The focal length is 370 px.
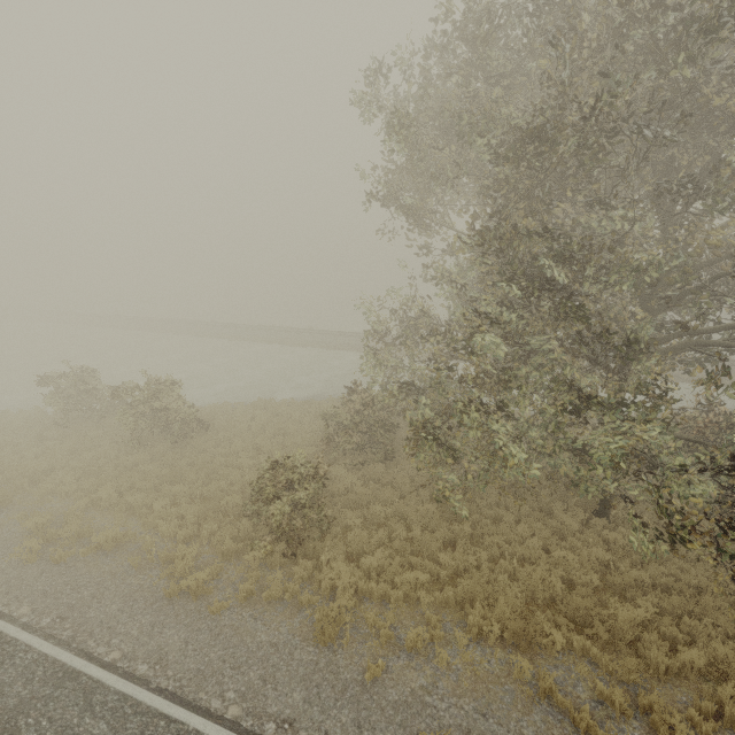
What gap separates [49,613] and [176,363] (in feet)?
82.6

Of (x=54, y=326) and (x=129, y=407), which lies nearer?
(x=129, y=407)

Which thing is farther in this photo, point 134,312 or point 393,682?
point 134,312

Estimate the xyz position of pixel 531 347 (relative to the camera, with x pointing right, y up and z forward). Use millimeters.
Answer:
(4203, 516, 9438)

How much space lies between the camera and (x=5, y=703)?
259 inches

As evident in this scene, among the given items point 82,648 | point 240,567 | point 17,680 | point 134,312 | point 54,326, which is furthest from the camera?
point 134,312

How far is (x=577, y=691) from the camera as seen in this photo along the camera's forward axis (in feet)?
22.9

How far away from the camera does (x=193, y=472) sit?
13.6m

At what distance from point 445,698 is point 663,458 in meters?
6.28

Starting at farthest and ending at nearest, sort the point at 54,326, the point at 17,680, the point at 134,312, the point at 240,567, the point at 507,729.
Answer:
1. the point at 134,312
2. the point at 54,326
3. the point at 240,567
4. the point at 17,680
5. the point at 507,729

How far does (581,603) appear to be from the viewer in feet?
27.3

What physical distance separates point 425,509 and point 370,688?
5180 millimetres

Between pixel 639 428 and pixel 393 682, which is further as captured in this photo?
pixel 639 428

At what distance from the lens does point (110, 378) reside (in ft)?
89.1

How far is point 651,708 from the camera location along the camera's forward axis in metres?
6.62

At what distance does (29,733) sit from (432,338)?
1120cm

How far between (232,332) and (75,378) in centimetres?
2397

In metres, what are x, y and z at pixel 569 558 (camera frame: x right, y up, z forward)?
(5.29, -5.02, 9.65)

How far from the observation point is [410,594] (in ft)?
29.2

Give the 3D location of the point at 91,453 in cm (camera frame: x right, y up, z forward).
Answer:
(-1135, -352, 1510)

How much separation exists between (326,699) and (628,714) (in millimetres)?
5391

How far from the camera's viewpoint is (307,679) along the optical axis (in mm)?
7180

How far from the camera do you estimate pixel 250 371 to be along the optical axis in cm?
2884
